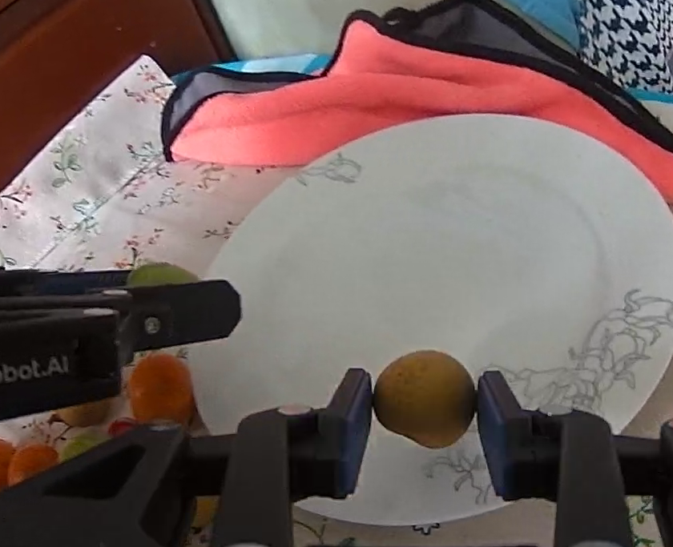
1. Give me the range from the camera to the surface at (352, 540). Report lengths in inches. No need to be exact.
7 inches
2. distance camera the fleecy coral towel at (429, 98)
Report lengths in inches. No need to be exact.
12 inches
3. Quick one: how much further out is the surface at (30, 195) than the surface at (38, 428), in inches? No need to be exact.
5 inches
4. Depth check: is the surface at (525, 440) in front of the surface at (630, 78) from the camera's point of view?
yes
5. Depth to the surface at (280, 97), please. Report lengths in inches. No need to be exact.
13 inches
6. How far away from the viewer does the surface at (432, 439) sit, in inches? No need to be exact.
5 inches
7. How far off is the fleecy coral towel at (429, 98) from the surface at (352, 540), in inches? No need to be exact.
9 inches
